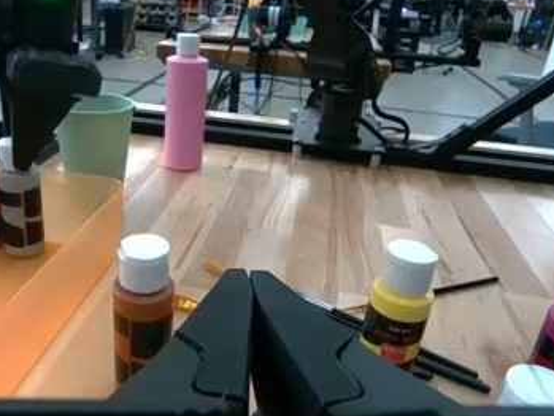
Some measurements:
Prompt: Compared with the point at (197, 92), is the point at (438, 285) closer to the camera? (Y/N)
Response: Y.

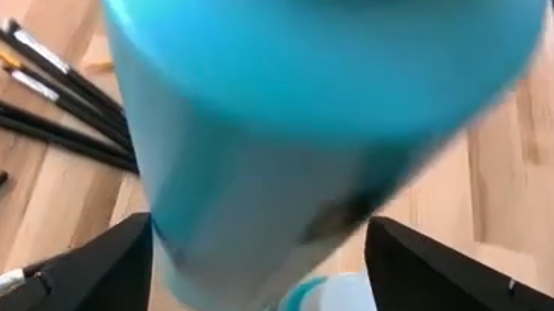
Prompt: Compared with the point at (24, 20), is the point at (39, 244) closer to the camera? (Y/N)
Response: Y.

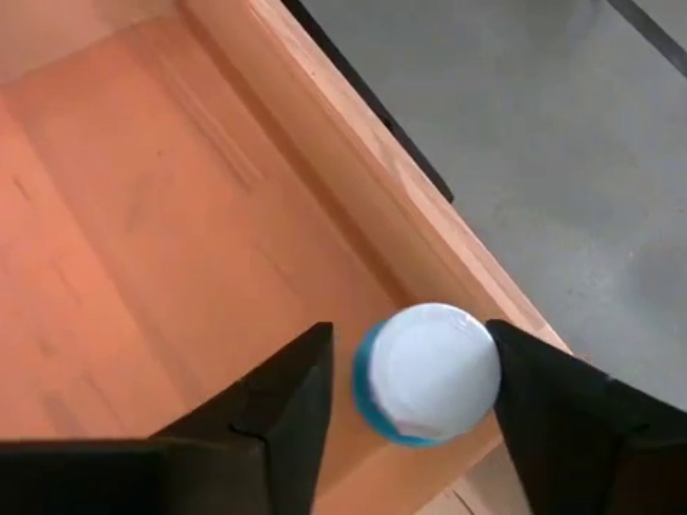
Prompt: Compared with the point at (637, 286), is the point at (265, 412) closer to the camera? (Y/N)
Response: Y.

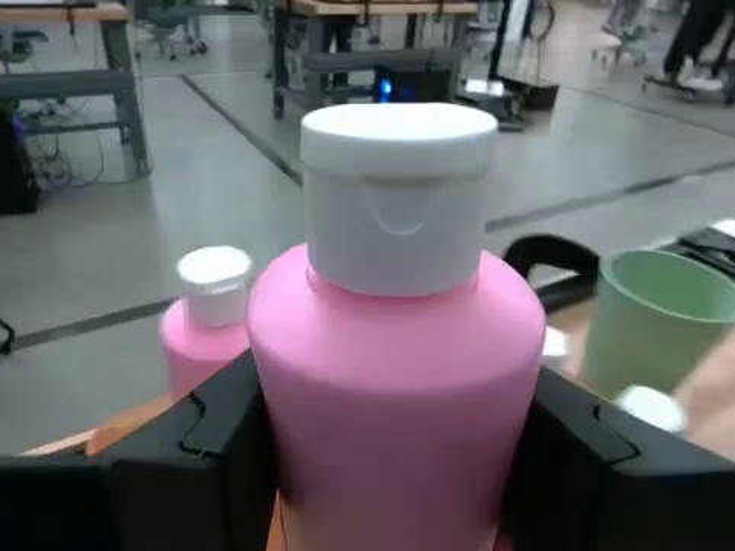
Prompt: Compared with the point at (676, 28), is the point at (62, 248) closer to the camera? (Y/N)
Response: Y.

